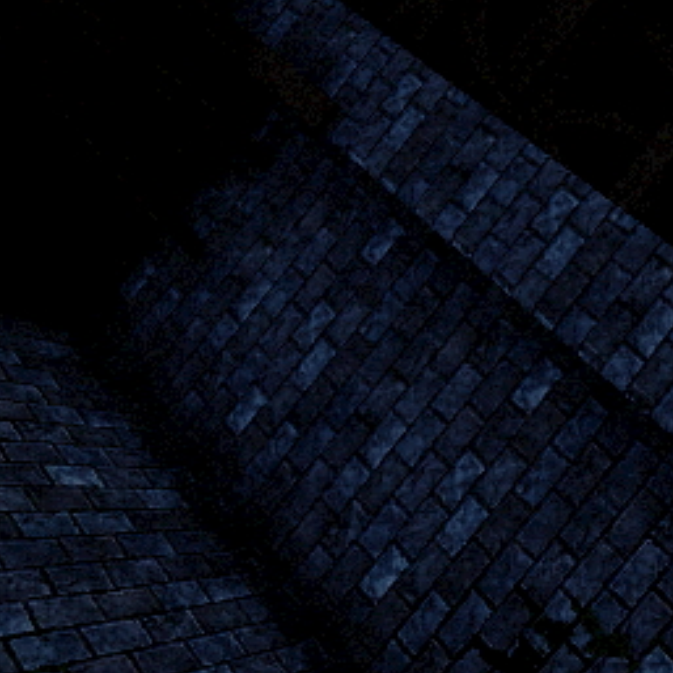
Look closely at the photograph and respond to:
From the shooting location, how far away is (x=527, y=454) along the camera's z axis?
507cm

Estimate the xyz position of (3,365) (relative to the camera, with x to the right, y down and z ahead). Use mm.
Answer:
(-2059, 138, 6208)

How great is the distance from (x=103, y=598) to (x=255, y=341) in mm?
2055

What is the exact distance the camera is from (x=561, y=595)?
4813 millimetres

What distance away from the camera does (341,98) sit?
5974mm

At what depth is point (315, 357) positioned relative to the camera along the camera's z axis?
604 cm

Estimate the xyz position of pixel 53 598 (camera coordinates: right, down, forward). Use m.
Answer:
(-1.28, 1.23, 4.67)

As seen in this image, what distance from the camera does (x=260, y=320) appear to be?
636 centimetres

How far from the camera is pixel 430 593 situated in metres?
5.27

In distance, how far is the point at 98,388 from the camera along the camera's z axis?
671cm

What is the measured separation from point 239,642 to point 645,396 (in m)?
2.69

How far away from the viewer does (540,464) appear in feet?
16.4

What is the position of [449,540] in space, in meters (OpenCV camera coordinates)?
(0.74, 1.23, 5.26)

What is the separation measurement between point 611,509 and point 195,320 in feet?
11.3

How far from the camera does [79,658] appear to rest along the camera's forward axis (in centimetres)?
444
